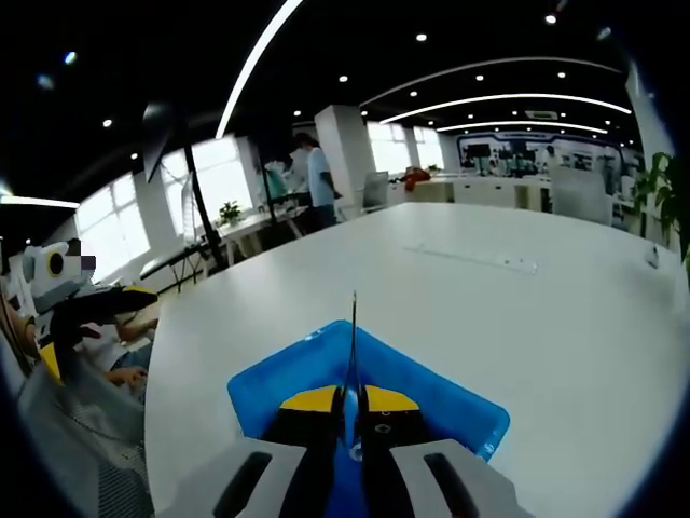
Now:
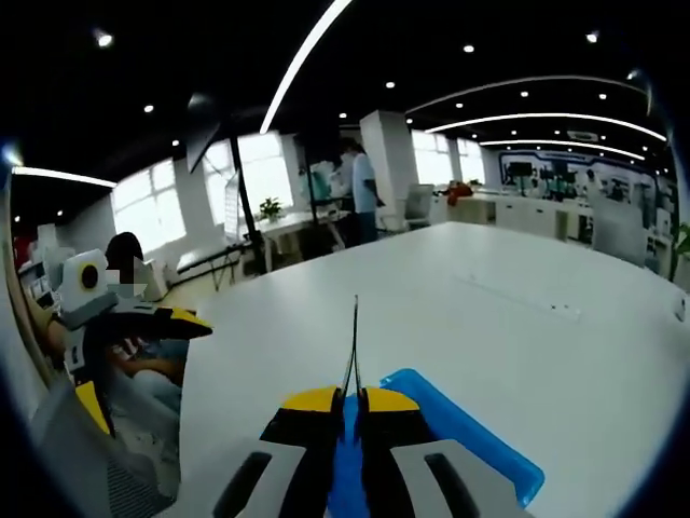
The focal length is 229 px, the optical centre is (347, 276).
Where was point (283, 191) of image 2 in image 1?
[241, 194]
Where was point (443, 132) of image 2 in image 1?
[399, 121]
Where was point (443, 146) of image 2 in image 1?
[399, 135]
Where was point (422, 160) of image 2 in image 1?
[378, 150]
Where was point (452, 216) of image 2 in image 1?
[409, 199]
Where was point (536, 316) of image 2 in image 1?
[493, 273]
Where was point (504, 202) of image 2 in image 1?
[461, 182]
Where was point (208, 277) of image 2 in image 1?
[174, 289]
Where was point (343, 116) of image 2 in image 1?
[297, 113]
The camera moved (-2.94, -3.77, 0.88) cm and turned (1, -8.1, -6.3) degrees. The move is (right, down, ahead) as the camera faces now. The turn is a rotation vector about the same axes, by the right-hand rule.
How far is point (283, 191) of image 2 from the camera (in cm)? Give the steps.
In image 1: (241, 194)
Lens distortion: too large to triangulate
Depth by eye ≈ 394.2 cm
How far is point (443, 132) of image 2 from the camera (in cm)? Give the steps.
In image 1: (399, 121)
Lens distortion: too large to triangulate
Depth by eye ≈ 465.3 cm
